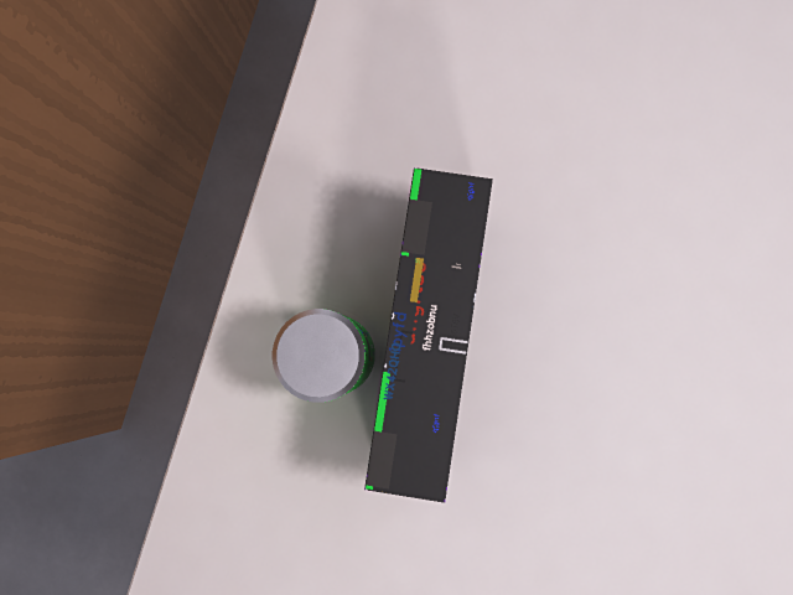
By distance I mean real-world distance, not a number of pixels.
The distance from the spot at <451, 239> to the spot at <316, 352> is 12.3 centimetres.
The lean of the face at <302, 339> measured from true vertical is 90 degrees.
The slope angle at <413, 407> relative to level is 0 degrees.
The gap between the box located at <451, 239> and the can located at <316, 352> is 1.4 centimetres.
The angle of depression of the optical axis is 86 degrees.
